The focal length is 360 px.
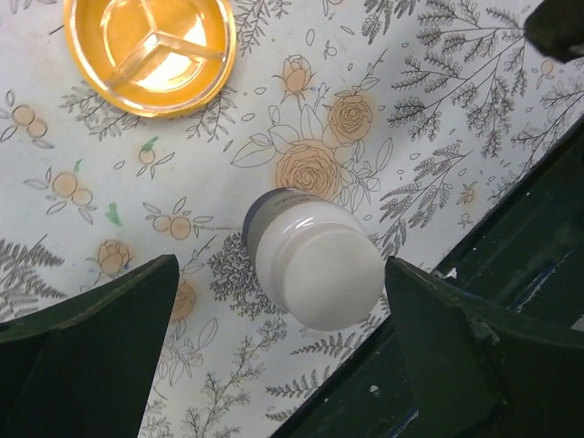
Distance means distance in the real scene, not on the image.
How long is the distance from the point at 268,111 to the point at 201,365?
0.155m

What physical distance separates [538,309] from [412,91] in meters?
0.193

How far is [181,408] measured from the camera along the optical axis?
0.220 metres

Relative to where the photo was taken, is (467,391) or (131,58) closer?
(467,391)

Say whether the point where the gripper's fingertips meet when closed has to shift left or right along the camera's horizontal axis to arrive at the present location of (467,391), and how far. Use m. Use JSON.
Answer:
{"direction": "right", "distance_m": 0.044}

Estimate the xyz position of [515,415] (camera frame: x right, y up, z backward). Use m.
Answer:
(0.044, -0.037, -0.067)

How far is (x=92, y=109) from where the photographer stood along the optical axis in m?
0.176

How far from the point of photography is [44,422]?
0.236 feet

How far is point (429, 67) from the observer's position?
210 millimetres

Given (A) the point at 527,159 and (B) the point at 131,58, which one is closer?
(B) the point at 131,58

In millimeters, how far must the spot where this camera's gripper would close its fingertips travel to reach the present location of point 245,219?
60

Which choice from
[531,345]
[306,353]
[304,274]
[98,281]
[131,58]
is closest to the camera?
[531,345]

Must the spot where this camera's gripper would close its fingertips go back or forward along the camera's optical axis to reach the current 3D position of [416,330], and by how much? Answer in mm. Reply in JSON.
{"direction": "back", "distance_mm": 35}

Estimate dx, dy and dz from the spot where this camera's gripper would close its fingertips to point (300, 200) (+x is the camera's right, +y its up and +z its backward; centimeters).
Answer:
(0.8, 2.8, -0.8)

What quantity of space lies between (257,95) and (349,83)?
0.053 m

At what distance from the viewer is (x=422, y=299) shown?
0.357 feet

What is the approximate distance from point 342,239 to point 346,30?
133 mm

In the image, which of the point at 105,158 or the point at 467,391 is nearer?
the point at 467,391

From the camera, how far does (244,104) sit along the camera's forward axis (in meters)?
0.191

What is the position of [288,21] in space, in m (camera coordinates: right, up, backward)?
(0.002, 0.106, -0.188)

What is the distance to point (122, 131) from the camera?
181 millimetres

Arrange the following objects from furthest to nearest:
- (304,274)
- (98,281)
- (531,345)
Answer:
(98,281) → (304,274) → (531,345)

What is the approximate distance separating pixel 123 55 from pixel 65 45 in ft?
0.091

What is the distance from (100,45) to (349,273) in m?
0.152

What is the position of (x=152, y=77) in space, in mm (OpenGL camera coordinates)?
(-65, 71, -175)

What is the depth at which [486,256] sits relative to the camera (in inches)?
9.89

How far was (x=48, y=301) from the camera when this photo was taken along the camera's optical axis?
0.624ft
